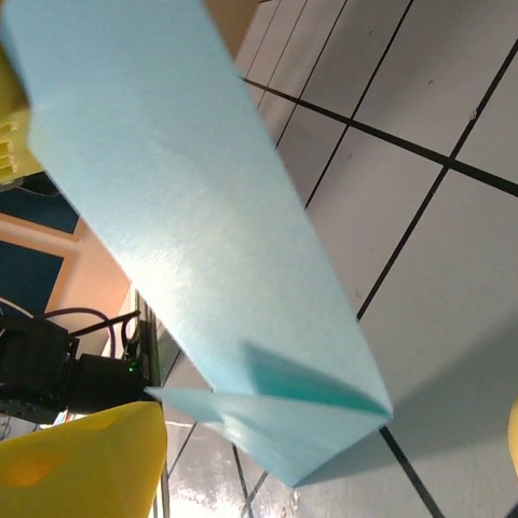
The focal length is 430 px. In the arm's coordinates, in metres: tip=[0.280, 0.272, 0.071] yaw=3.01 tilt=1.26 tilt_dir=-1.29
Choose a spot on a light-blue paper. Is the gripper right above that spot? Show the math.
Light-blue paper: at (148, 134)
Spot straight below the gripper: (498, 451)
Gap right in the image ~ 0.012 m, after correcting for the viewing angle (in raw pixels, the point is left of the landing spot)
Gap up in the image ~ 0.043 m
Image right, in the arm's axes = (cos(yaw), sin(yaw)) = (cos(3.01), sin(3.01)) = (-0.991, 0.131)
Image up, in the arm's axes = (-sin(yaw), cos(yaw)) = (-0.131, -0.991)
Move = gap right * image right + gap up * image up = 0.012 * (-0.991, 0.131) + 0.043 * (-0.131, -0.991) = (-0.018, -0.041) m
Goal = tip + move = (0.280, 0.272) + (-0.018, -0.041) = (0.262, 0.231) m
Length of the move = sqrt((-0.018)**2 + (-0.041)**2) = 0.045 m
Lined up (within 0.02 m)? 0.045 >= 0.02, so no
